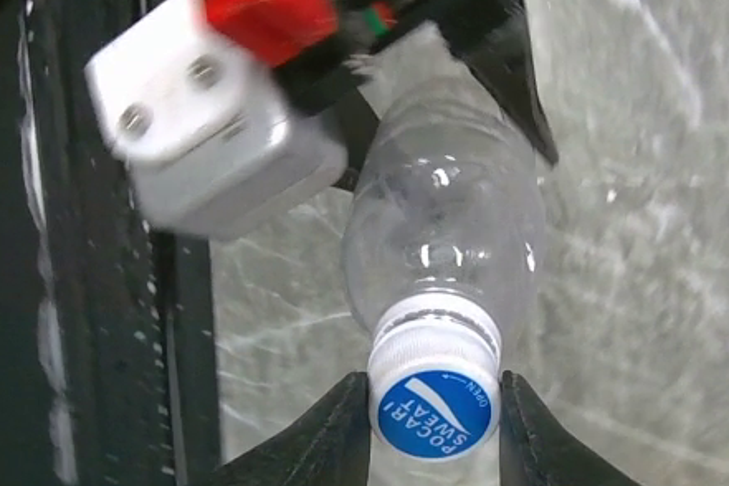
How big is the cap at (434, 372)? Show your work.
Physical size ~ 3.8 cm
Edge pixels: (434, 293), (434, 460)
Size in pixels = 460 - 293 = 167 px
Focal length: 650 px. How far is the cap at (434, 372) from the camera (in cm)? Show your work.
Depth = focal length * physical size / size in pixels = 650 * 3.8 / 167 = 14.8 cm
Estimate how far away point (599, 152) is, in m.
0.412
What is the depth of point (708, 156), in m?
0.417
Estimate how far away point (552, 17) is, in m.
0.398
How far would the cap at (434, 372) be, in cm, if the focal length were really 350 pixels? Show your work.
Depth = focal length * physical size / size in pixels = 350 * 3.8 / 167 = 8.0 cm
